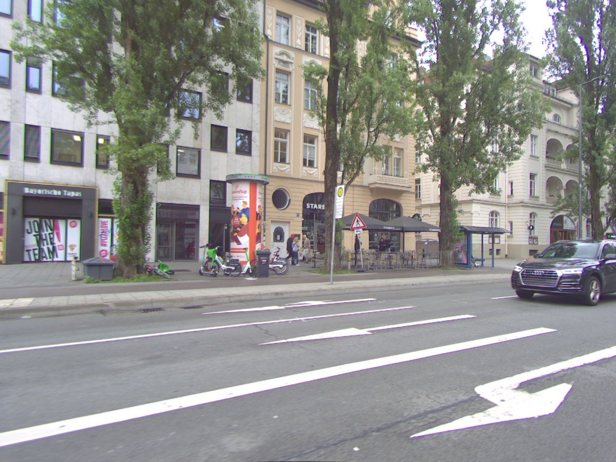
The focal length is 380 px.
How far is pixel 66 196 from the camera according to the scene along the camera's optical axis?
19.4 m

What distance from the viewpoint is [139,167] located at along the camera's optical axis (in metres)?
13.4

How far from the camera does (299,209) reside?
26661mm

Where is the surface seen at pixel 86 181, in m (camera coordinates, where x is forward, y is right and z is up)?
(19.78, -11.68, 2.52)

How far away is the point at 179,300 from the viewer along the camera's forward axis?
9373 millimetres

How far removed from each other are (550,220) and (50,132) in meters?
45.9

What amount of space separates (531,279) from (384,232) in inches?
936

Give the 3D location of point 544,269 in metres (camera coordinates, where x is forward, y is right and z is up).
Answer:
(10.32, 6.39, -0.99)

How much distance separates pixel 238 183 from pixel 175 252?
11911mm

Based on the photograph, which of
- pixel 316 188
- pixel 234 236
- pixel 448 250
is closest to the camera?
pixel 234 236

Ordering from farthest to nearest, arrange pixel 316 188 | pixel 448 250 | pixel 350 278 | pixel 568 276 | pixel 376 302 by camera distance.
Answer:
pixel 316 188, pixel 448 250, pixel 350 278, pixel 568 276, pixel 376 302

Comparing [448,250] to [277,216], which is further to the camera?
[277,216]

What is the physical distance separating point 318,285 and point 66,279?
8166 millimetres

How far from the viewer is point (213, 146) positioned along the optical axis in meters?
23.6

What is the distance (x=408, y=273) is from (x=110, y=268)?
12101mm

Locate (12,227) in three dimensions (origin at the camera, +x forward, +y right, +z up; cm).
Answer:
(1807, -1425, 15)

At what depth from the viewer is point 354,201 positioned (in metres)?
29.2

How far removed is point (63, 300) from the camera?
27.4 ft

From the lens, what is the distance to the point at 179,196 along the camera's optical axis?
2233cm

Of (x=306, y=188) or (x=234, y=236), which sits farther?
(x=306, y=188)

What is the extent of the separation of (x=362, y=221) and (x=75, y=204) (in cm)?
1487

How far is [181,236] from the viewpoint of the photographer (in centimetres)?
2625

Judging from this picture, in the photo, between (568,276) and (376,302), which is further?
(568,276)
